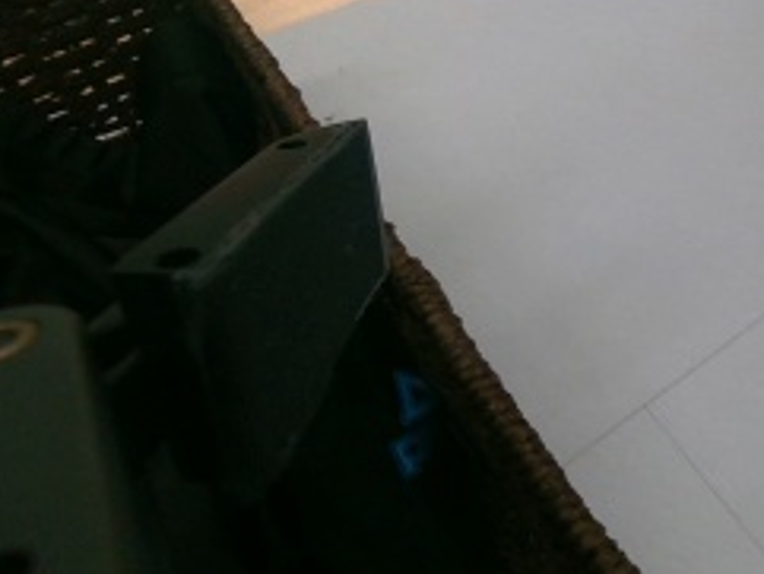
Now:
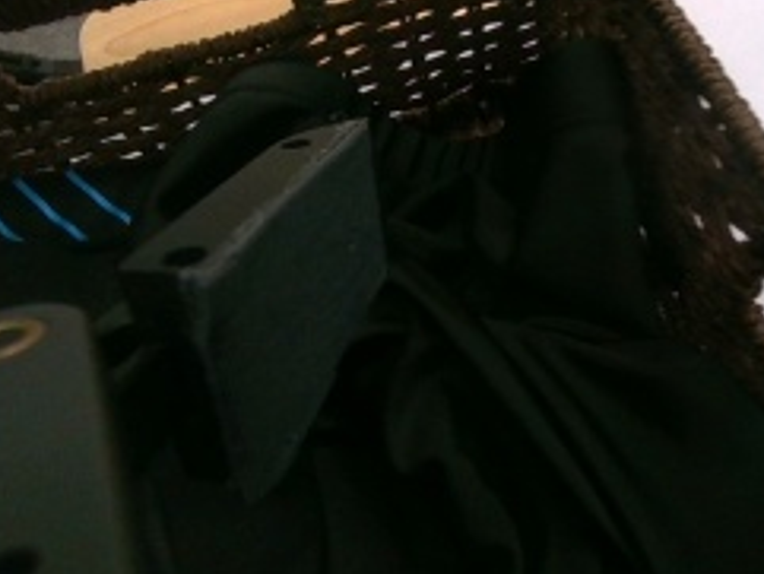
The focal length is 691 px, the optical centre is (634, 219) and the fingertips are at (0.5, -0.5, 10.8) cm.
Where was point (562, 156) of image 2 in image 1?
[160, 105]
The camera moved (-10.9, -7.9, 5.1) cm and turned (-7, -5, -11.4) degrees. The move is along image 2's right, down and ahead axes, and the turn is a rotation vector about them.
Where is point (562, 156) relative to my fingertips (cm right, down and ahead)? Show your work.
Match in image 1: (160, 105)
Lens distortion: small
Without the rotation = (160, 105) rotated by (7, 5, 11.4) degrees = (268, -60)
Disparity in x = 268 − 562 = -294 px
Pixels from centre = 268 − 634 = -366 px
Depth = (focal length × move right − pixels from centre × move ahead) ÷ disparity = (691 × (-10.9) − (-366) × 5.1) ÷ (-294) = (-7531.9 − (-1866.6)) ÷ (-294) = -5665.3 ÷ (-294) = 19.3 cm
Right of the camera = (x − centre x) × depth ÷ focal length = (562 − 634) × 19.3 ÷ 691 = -2.0 cm
Down from the camera = (y − centre y) × depth ÷ focal length = (156 − 219) × 19.3 ÷ 691 = -1.8 cm
Offset = (right, down, depth) − fingertips = (-2.0, -1.8, 19.3) − (0.5, -0.5, 10.8) = (-2.5, -1.3, 8.5) cm
Would closing now pinch that exact spot? no
